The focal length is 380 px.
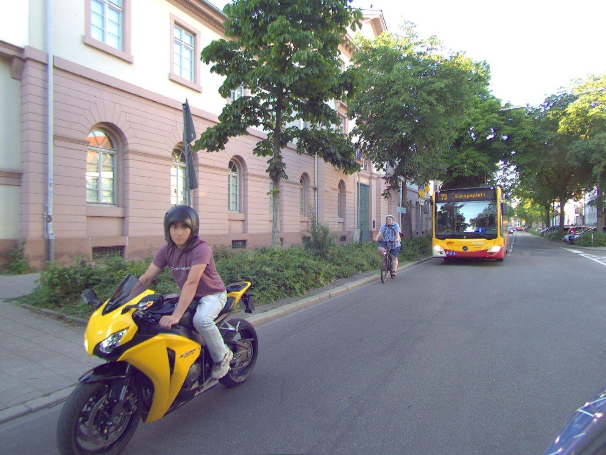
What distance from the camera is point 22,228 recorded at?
9336 millimetres

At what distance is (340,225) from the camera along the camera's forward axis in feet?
82.7

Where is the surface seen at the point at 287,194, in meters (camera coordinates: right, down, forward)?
(-0.85, -1.69, 19.89)

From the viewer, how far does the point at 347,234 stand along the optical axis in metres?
25.4

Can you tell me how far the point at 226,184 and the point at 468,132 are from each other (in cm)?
2286

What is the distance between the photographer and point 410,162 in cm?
1856

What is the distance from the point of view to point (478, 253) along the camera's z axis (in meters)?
14.5

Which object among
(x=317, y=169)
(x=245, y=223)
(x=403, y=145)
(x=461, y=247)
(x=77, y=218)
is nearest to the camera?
(x=77, y=218)

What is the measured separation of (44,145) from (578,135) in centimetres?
3476

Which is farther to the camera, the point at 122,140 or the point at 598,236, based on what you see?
the point at 598,236

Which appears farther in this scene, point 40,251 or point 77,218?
point 77,218

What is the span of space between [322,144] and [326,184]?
1369 cm

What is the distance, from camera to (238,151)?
53.7 feet

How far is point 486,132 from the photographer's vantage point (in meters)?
29.2

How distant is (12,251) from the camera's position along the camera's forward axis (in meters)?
9.10

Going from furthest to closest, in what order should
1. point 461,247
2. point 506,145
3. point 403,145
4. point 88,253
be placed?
point 506,145 → point 403,145 → point 461,247 → point 88,253

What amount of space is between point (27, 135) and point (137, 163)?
318 cm

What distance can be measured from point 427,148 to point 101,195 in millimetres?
16902

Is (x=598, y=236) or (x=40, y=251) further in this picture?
(x=598, y=236)

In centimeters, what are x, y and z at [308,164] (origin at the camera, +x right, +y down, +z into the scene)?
(31, -354, 2197)

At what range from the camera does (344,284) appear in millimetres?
9369

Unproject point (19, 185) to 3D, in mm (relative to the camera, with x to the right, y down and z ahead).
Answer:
(-7271, -1019, 9343)

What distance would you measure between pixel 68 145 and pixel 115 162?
69.1 inches
